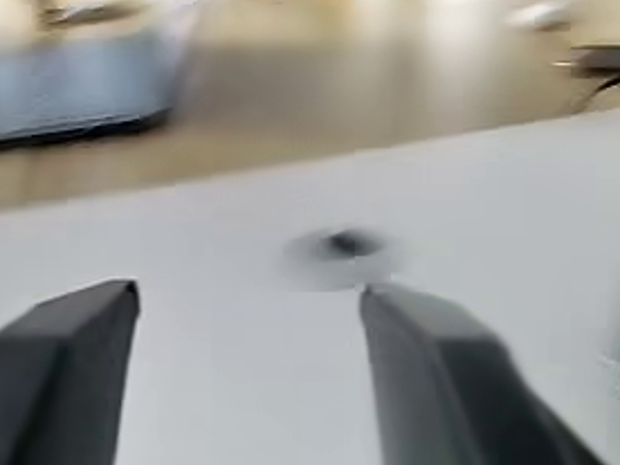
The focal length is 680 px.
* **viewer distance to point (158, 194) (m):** 0.406
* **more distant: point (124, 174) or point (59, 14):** point (59, 14)
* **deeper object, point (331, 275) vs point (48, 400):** point (331, 275)
